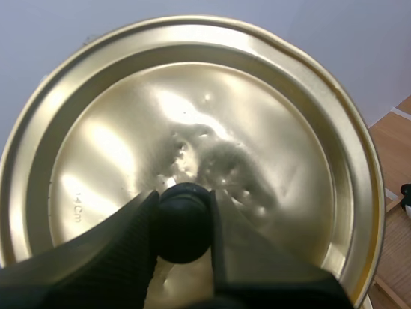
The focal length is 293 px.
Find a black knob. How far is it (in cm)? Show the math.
Location: (184, 223)
Edge pixels: (182, 183), (182, 263)
Span in the image = 263 − 183 = 80 px
Actual span ≈ 3.4 cm
Distance from the camera = focal length × actual span ÷ span in the image = 293 × 3.4 ÷ 80 = 12.5 cm
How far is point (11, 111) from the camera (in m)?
0.299
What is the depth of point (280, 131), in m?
0.149
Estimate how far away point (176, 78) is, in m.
0.153
